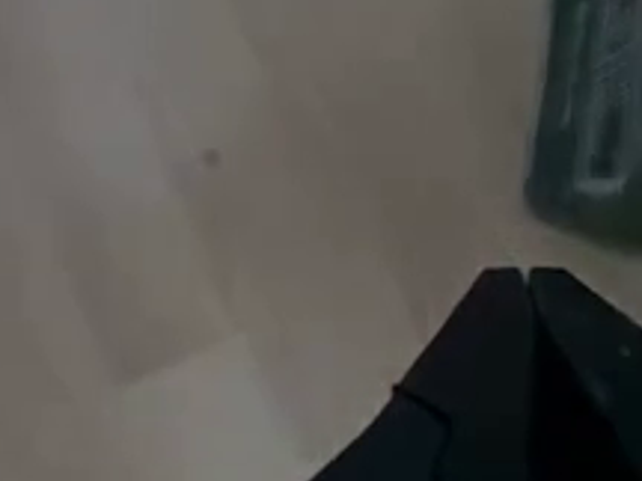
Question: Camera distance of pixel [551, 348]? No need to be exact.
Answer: Around 3 inches.

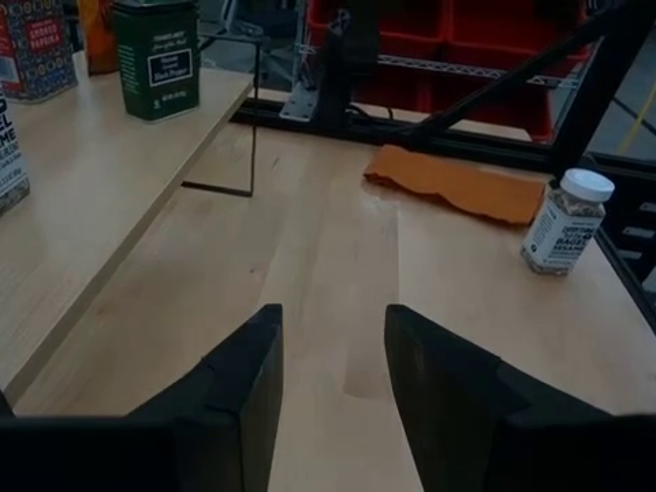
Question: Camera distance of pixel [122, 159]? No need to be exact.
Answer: Around 11 inches.

